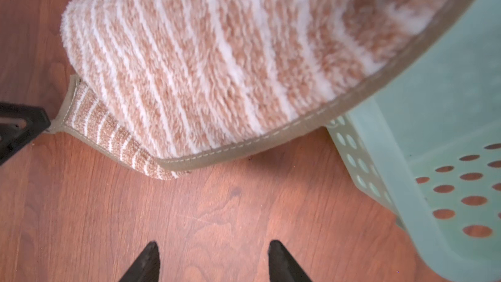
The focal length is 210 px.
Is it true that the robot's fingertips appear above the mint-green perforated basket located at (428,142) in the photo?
no

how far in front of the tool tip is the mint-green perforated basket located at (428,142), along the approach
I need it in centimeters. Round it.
7

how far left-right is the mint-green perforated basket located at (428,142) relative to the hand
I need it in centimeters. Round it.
right by 15

